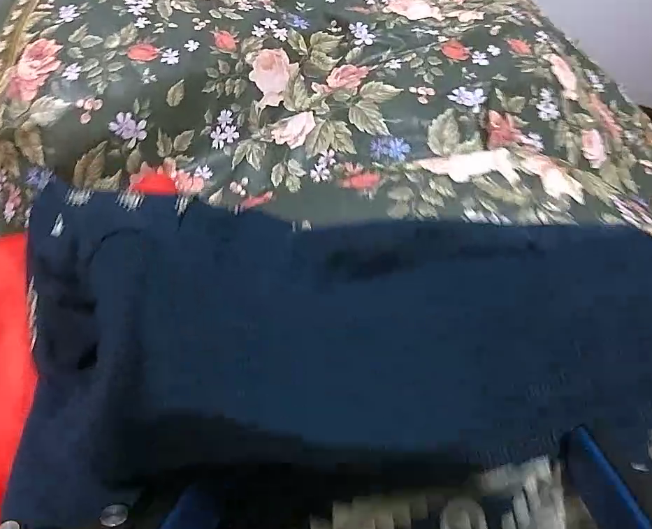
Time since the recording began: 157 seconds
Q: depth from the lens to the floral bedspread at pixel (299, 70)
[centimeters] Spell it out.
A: Thirty-three centimetres.
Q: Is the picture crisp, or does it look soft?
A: The picture looks rather soft and blurry, with little fine detail in the darker areas.
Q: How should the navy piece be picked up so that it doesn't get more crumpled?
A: Grip it gently by an edge and lift it slowly so that it hangs smoothly.
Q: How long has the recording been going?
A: The recording has been going for 157 seconds.
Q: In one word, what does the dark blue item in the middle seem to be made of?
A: Fabric
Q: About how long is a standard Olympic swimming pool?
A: A standard Olympic swimming pool is 50 metres long.
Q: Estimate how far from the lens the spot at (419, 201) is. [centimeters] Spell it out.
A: Twenty centimetres.
